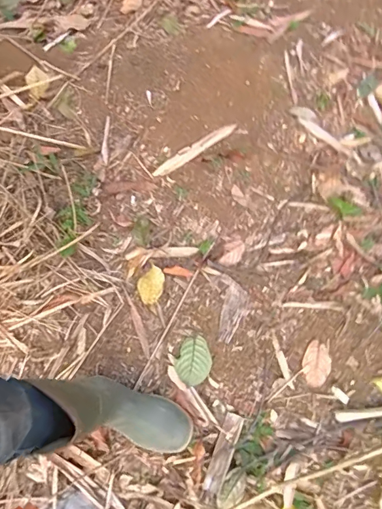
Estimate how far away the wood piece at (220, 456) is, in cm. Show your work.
Edge pixels: (236, 413), (207, 500)
Physical span ≈ 18.7 cm
Span in pixels = √((236 - 207)² + (500 - 413)²) = 92 px
Focal length ≈ 400 px
Depth = focal length × physical span / span in pixels = 400 × 18.7 / 92 = 81.3 cm
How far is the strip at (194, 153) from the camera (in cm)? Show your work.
Edge pixels: (152, 176), (236, 124)
Physical span ≈ 26.4 cm
Span in pixels = √((236 - 152)² + (176 - 124)²) = 99 px
Depth = focal length × physical span / span in pixels = 400 × 26.4 / 99 = 106.7 cm
